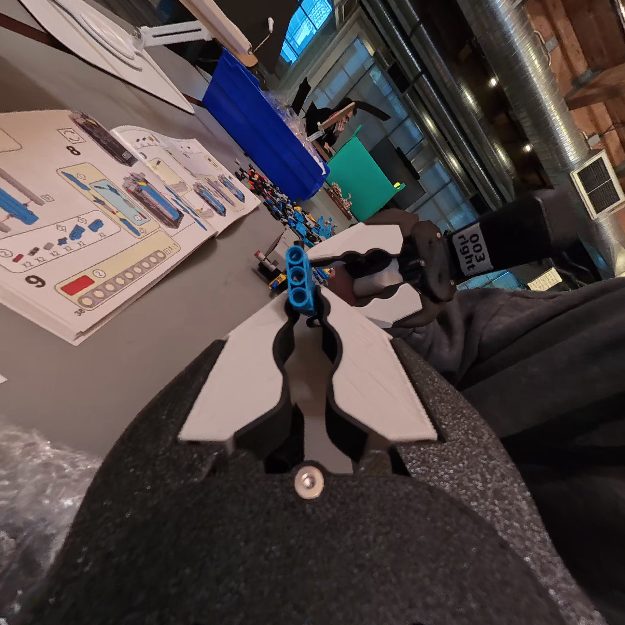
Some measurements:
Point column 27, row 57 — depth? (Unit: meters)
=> 0.226 m
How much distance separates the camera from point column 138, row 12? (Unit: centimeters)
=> 286.7 cm
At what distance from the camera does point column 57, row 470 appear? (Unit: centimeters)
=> 8.5 cm
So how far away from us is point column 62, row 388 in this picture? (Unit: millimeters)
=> 118 mm
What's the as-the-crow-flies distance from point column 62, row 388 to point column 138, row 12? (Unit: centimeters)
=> 466.1 cm
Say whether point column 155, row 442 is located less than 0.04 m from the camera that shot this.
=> no
